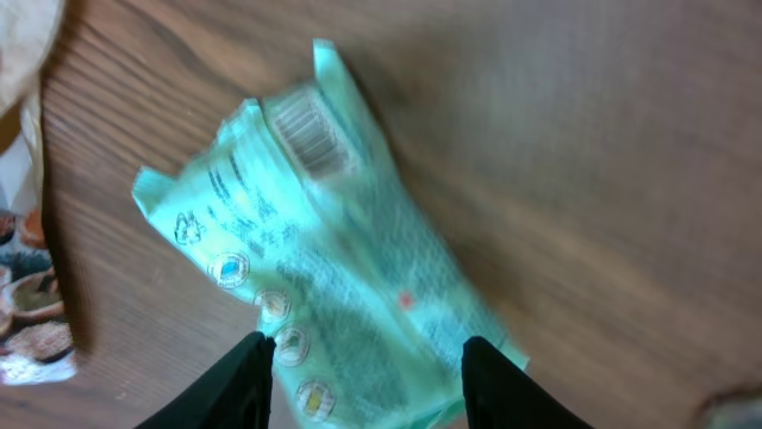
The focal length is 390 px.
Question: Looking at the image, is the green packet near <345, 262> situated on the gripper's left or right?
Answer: left

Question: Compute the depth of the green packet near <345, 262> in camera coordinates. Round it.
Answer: approx. 5in

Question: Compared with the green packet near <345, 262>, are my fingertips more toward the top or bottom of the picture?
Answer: bottom

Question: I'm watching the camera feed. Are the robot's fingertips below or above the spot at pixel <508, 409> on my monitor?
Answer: above

